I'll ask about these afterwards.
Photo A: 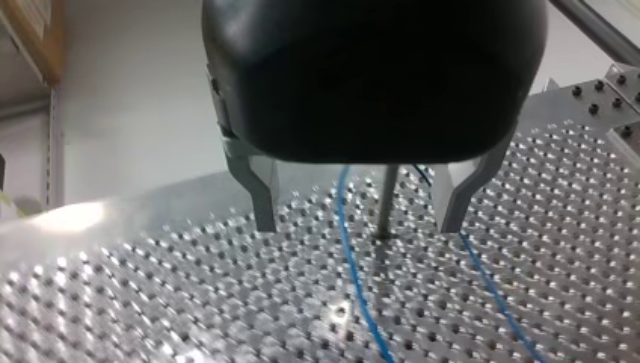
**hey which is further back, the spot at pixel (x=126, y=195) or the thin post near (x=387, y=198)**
the spot at pixel (x=126, y=195)

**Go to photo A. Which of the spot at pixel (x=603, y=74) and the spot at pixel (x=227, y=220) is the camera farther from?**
the spot at pixel (x=603, y=74)

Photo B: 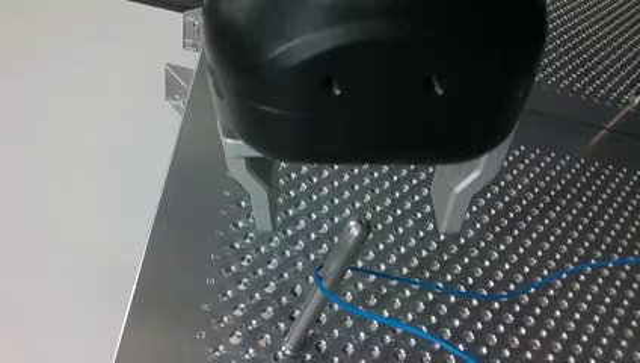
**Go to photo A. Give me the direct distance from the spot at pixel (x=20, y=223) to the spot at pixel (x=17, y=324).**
100mm

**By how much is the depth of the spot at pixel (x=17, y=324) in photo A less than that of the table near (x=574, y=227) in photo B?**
109mm

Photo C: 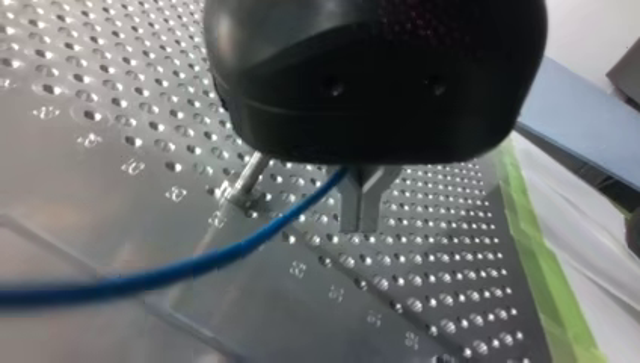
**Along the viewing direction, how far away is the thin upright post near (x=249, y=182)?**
207mm

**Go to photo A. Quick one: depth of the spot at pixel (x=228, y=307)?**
367mm

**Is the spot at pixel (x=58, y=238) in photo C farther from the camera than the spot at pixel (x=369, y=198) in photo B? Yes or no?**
no

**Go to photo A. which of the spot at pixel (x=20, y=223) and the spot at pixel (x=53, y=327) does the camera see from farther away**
the spot at pixel (x=20, y=223)

